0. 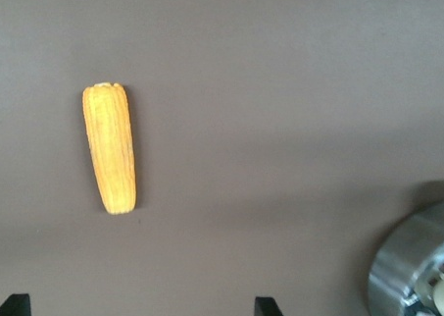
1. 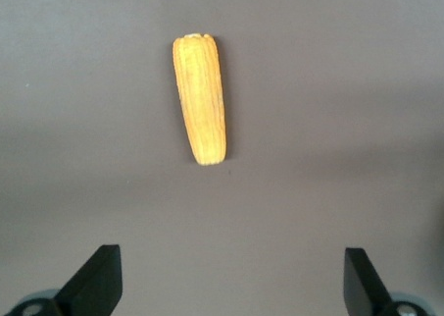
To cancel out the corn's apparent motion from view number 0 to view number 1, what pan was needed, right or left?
Right.
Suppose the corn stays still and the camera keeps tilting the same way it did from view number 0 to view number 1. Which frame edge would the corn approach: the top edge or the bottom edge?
The top edge.
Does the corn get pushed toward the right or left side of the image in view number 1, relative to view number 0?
Right.
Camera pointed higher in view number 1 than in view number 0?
No.
